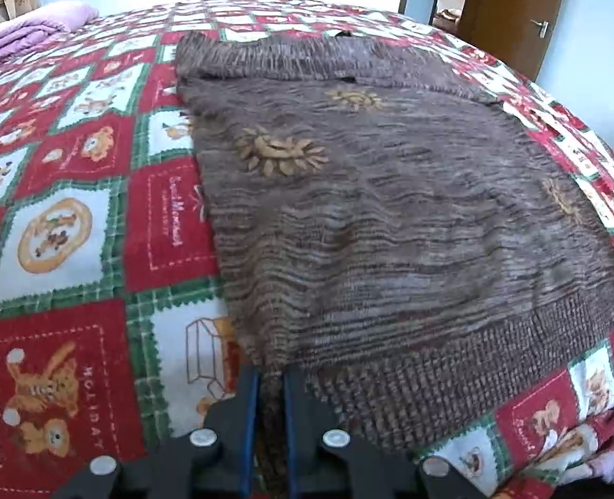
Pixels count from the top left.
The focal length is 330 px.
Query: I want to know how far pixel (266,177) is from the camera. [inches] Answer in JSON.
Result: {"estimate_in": 7.1}
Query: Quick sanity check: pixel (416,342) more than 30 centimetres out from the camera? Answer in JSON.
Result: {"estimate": false}
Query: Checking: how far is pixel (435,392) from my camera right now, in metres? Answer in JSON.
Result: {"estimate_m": 0.125}
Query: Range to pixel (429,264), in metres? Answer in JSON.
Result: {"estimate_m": 0.163}
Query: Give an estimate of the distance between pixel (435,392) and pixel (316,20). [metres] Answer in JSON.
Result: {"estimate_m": 0.780}
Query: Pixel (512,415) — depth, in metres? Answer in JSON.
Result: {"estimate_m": 0.132}
